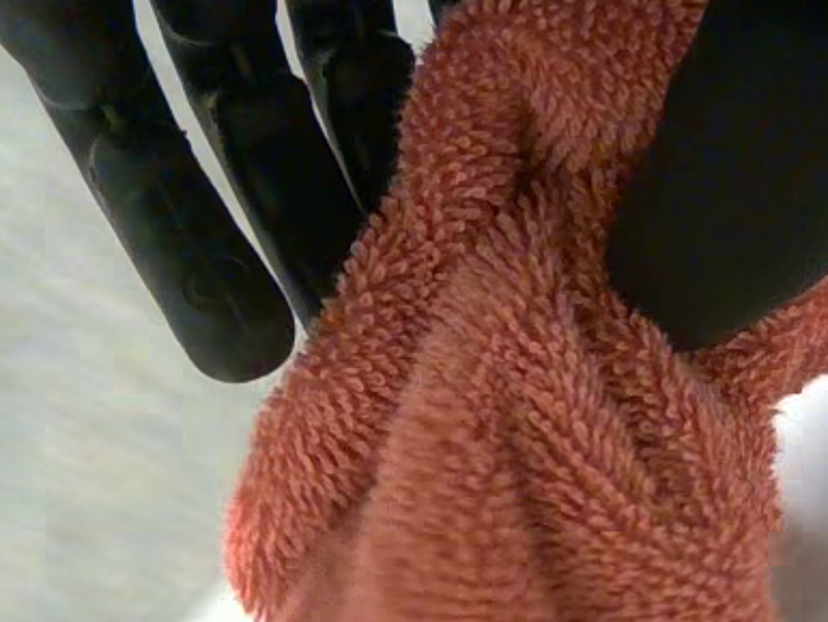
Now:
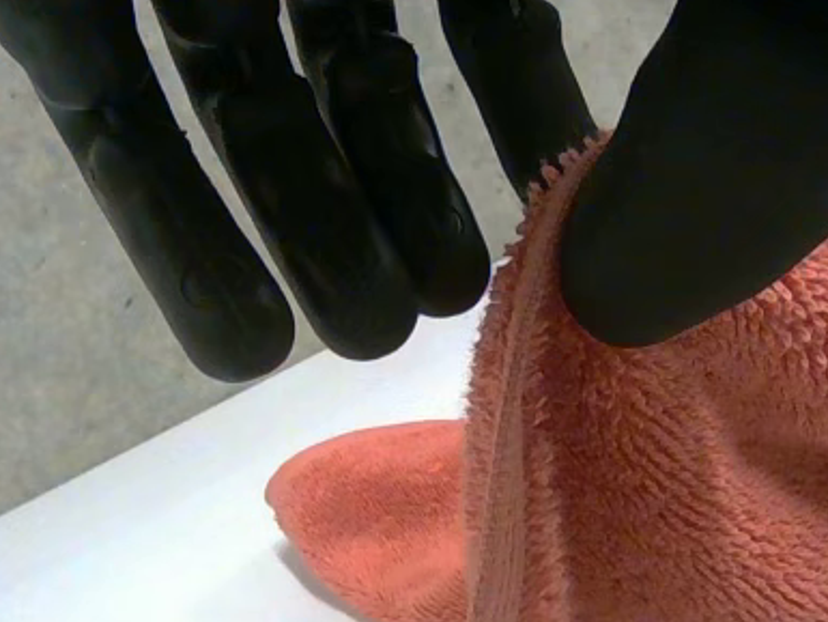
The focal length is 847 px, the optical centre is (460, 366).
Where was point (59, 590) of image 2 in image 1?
out of view
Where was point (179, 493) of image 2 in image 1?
out of view
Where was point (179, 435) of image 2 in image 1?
out of view
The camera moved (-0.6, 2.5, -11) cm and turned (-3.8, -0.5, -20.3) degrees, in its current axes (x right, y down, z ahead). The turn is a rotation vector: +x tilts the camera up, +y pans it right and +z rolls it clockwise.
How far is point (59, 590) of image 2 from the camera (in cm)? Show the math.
Match in image 1: out of view, so can't triangulate
Estimated depth ≈ 46.0 cm
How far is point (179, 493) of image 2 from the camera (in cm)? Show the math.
Match in image 1: out of view, so can't triangulate
Estimated depth ≈ 52.4 cm
